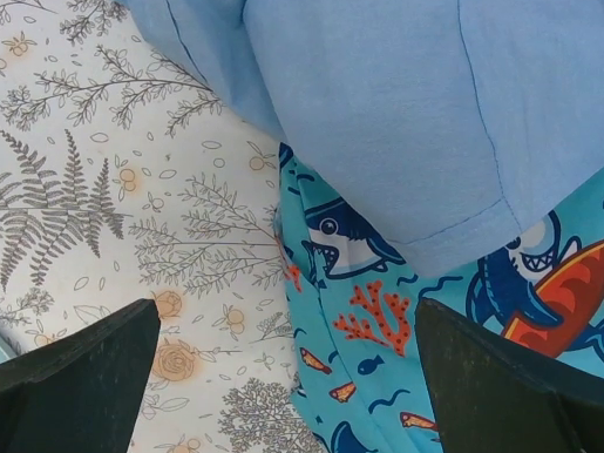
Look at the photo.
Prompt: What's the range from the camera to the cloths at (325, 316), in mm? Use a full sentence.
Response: The depth of the cloths at (325, 316) is 251 millimeters.

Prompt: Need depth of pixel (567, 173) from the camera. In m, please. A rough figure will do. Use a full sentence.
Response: Seen from the camera, pixel (567, 173) lies at a depth of 0.20 meters.

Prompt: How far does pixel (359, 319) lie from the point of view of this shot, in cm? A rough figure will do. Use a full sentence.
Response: The estimated depth of pixel (359, 319) from the camera is 24 centimeters.

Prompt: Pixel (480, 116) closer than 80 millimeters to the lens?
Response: No

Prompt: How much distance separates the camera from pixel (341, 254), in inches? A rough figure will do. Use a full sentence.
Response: Pixel (341, 254) lies at roughly 10 inches from the camera.

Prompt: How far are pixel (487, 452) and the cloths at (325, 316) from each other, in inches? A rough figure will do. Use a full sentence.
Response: The distance from pixel (487, 452) to the cloths at (325, 316) is 6 inches.

